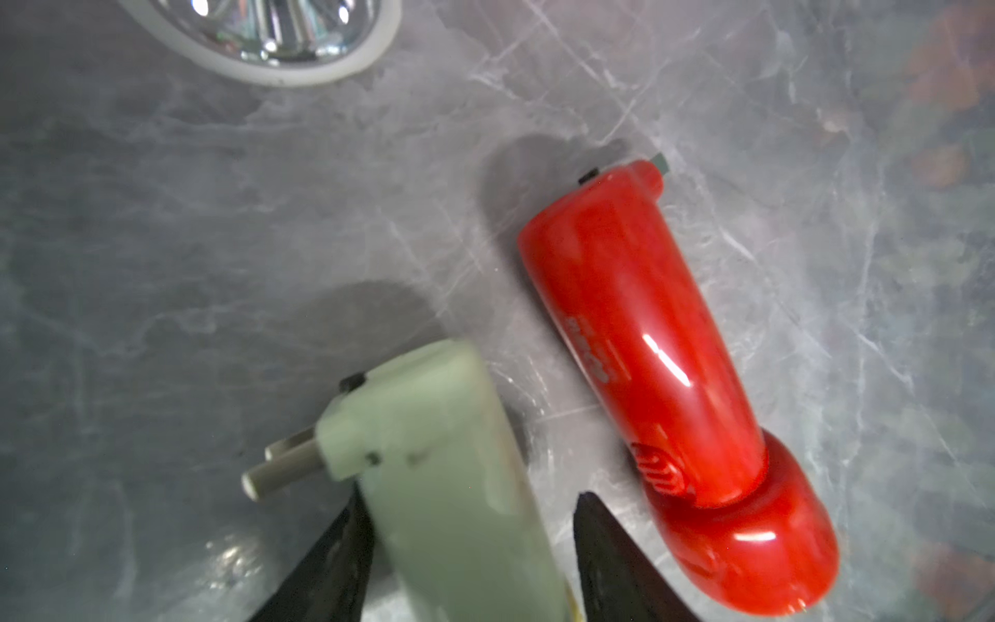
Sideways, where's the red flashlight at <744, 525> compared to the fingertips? 2.7 inches right.
